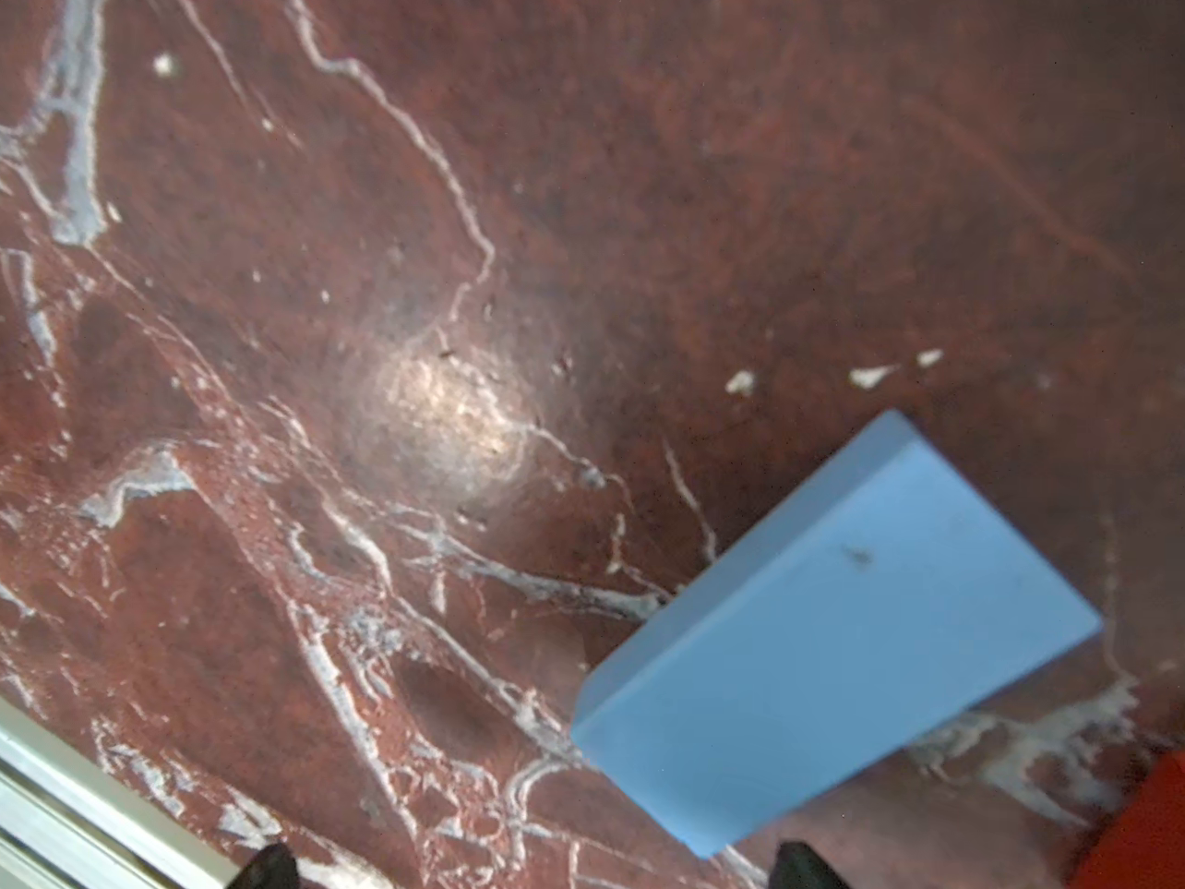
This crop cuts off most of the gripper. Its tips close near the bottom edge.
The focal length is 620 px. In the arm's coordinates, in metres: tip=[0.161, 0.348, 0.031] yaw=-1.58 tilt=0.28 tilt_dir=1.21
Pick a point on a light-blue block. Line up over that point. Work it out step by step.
Light-blue block: pixel (839, 628)
Going straight down, the gripper lands at: (567, 765)
Error right in the image ≈ 0.037 m
Error up in the image ≈ 0.043 m
Image right, in the arm's axes = (cos(yaw), sin(yaw)) = (cos(-1.58), sin(-1.58)) = (-0.009, -1.000)
Image up, in the arm's axes = (-sin(yaw), cos(yaw)) = (1.000, -0.009)
Move = error right × image right + error up × image up = 0.037 × (-0.009, -1.000) + 0.043 × (1.000, -0.009) = (0.043, -0.037) m
New position = tip + move = (0.161, 0.348) + (0.043, -0.037) = (0.204, 0.311) m
Distance to move = √(0.043² + (-0.037)²) = 0.057 m
Lined up before the move (within 0.02 m)? 0.057 ≥ 0.02, so no
